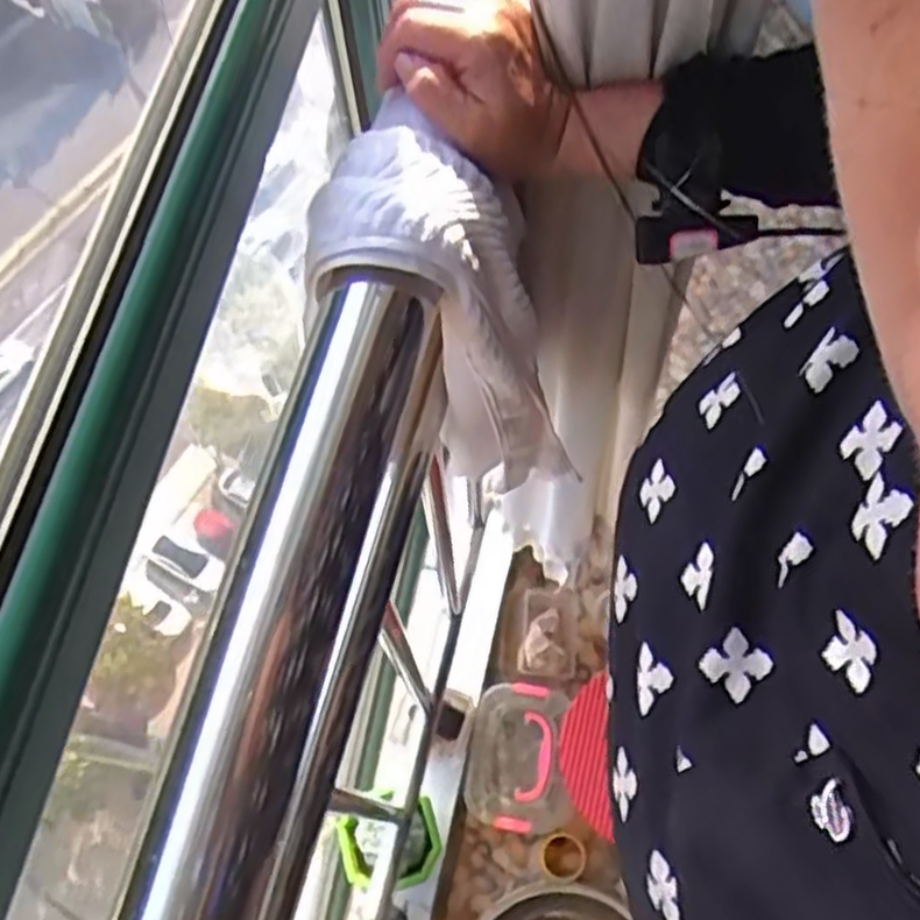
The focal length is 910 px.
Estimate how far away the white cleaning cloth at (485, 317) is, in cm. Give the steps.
Edges: (314, 201), (576, 479)
Real span ≈ 24.6 cm
Span in the image = √((576 − 314)² + (479 − 201)²) = 382 px
Depth = focal length × real span ÷ span in the image = 910 × 24.6 ÷ 382 = 58.6 cm
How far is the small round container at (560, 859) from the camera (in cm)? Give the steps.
Edges: (563, 831), (563, 880)
Real span ≈ 6.9 cm
Span in the image = 880 − 831 = 49 px
Depth = focal length × real span ÷ span in the image = 910 × 6.9 ÷ 49 = 128.1 cm
